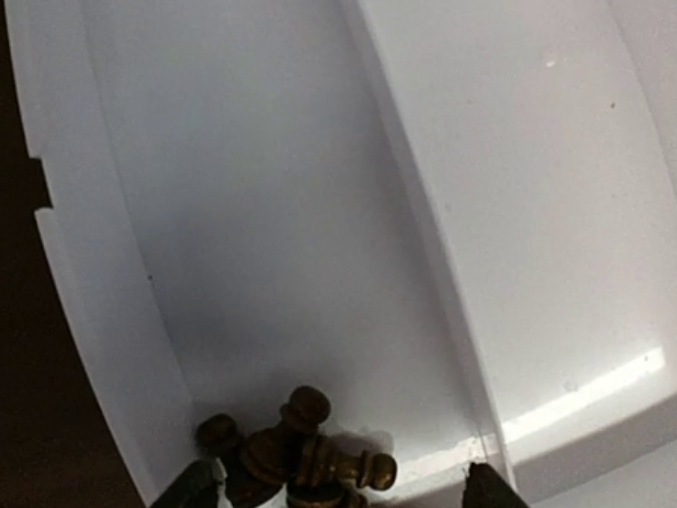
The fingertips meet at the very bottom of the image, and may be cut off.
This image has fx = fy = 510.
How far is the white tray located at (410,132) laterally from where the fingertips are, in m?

Approximately 0.018 m right.

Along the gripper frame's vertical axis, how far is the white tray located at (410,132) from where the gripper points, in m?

Shift 0.054 m up.

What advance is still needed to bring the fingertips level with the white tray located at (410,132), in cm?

7.1 cm ahead.

